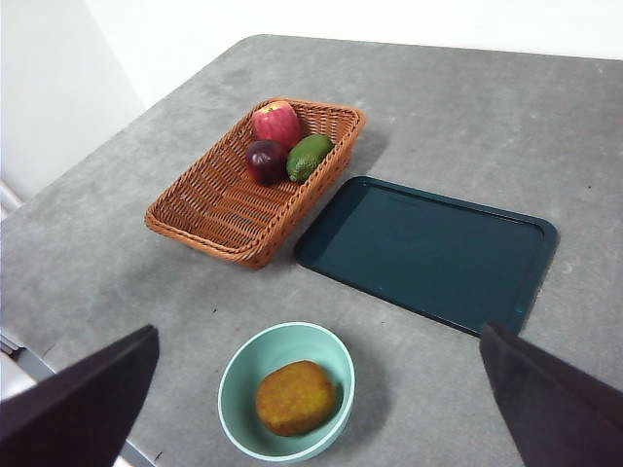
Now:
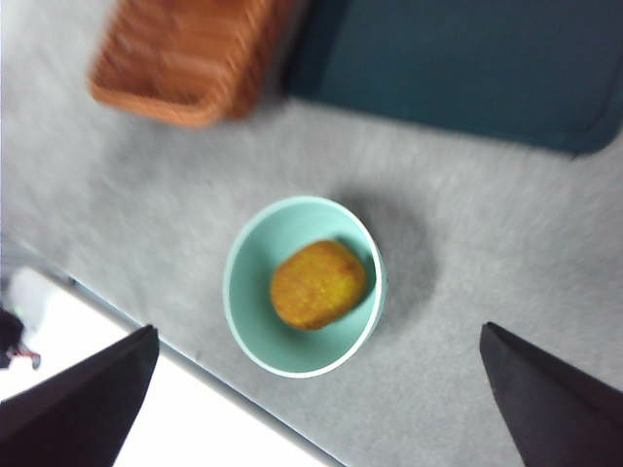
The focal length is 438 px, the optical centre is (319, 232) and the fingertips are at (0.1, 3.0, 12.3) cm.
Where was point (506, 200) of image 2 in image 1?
[444, 363]
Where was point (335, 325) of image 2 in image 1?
[299, 438]
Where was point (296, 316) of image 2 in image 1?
[275, 415]
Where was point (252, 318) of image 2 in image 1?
[235, 416]
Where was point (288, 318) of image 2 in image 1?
[267, 417]
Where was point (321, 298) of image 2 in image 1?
[301, 402]
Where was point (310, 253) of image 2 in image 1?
[297, 366]
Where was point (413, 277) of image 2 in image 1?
[370, 410]
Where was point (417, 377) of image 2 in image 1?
out of view
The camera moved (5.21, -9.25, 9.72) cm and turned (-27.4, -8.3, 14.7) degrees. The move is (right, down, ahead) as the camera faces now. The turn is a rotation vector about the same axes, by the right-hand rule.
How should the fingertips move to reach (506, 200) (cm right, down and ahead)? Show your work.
In image 1: (444, 363)
Lens distortion: small
Without the rotation = (444, 363) rotated by (27.4, 8.3, -14.7) degrees = (519, 105)
Parallax in y = 105 − 200 = -95 px
Pixels from centre = 105 − 232 = -127 px
Depth = (focal length × move down − pixels from centre × move ahead) ÷ parallax = (438 × (-9.25) − (-127) × 9.72) ÷ (-95) = (-4051.5 − (-1234.44)) ÷ (-95) = -2817.06 ÷ (-95) = 29.7 cm
Right of the camera = (x − centre x) × depth ÷ focal length = (506 − 319) × 29.7 ÷ 438 = 12.7 cm
Down from the camera = (y − centre y) × depth ÷ focal length = (200 − 232) × 29.7 ÷ 438 = -2.2 cm
From the fingertips = (right, down, depth) − fingertips = (12.7, -2.2, 29.7) − (0.1, 3.0, 12.3) = (12.6, -5.2, 17.4) cm
If I closed now, would that point be between the fingertips? no
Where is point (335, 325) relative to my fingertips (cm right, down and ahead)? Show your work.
In image 1: (299, 438)
Lens distortion: small
Without the rotation = (299, 438) rotated by (27.4, 8.3, -14.7) degrees = (385, 208)
Parallax in y = 208 − 325 = -117 px
Pixels from centre = 208 − 232 = -24 px
Depth = (focal length × move down − pixels from centre × move ahead) ÷ parallax = (438 × (-9.25) − (-24) × 9.72) ÷ (-117) = (-4051.5 − (-233.28)) ÷ (-117) = -3818.22 ÷ (-117) = 32.6 cm
Right of the camera = (x − centre x) × depth ÷ focal length = (335 − 319) × 32.6 ÷ 438 = 1.2 cm
Down from the camera = (y − centre y) × depth ÷ focal length = (325 − 232) × 32.6 ÷ 438 = 6.9 cm
From the fingertips = (right, down, depth) − fingertips = (1.2, 6.9, 32.6) − (0.1, 3.0, 12.3) = (1.1, 3.9, 20.3) cm
If I closed now, would that point be between the fingertips? no
